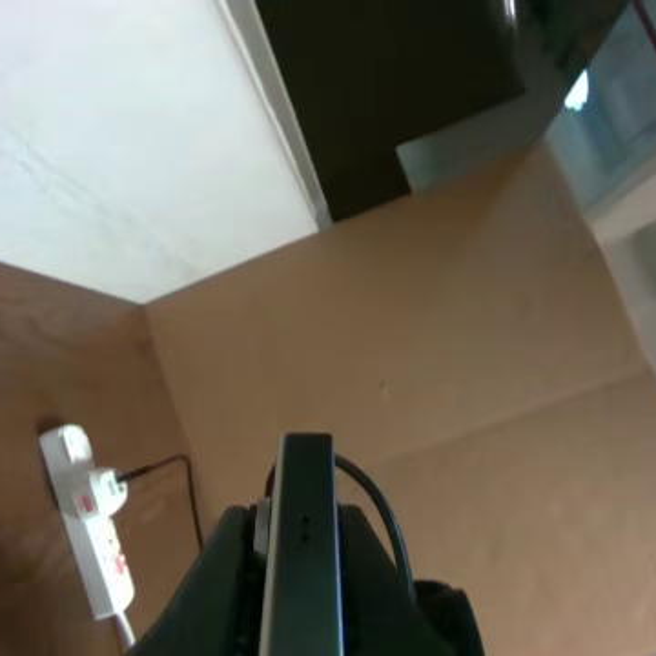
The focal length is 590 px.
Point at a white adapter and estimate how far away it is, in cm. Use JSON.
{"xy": [92, 492], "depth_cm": 61.1}
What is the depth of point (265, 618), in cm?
6.9
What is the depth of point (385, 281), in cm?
100.9
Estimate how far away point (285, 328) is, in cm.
103.3
